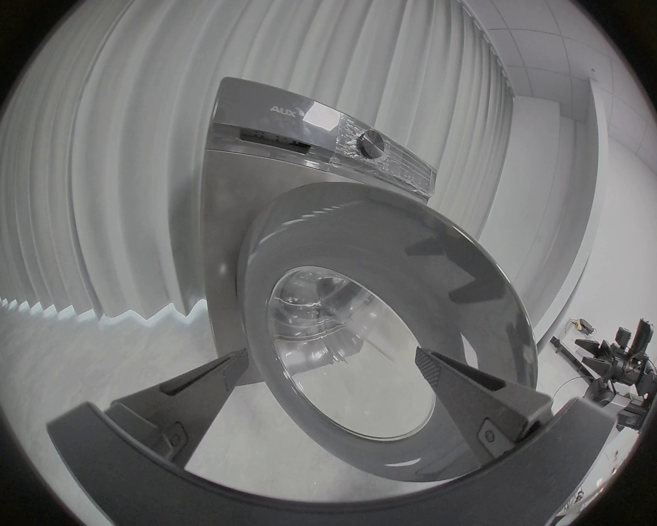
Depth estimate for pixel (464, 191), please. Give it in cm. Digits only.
127.6
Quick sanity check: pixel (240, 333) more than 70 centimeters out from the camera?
no
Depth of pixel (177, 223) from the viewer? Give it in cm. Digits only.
53.1
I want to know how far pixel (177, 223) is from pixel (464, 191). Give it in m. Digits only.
1.997
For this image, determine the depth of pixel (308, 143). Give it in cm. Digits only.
26.4
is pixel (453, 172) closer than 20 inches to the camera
no
